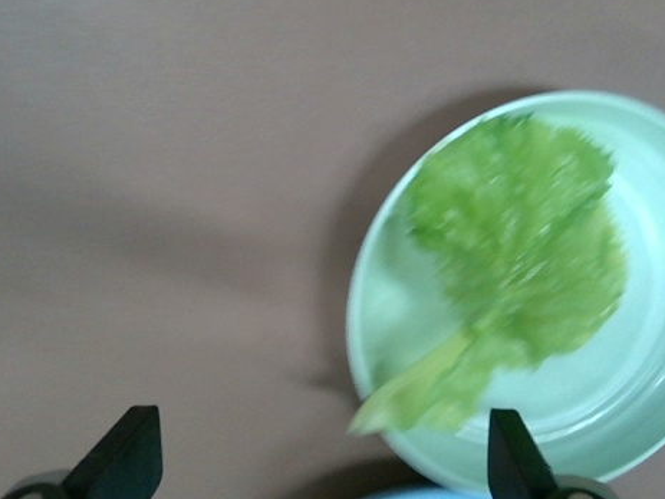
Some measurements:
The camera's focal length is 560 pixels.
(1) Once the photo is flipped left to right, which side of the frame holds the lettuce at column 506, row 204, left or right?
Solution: Left
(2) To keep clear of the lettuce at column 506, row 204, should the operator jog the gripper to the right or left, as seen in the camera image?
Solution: Left
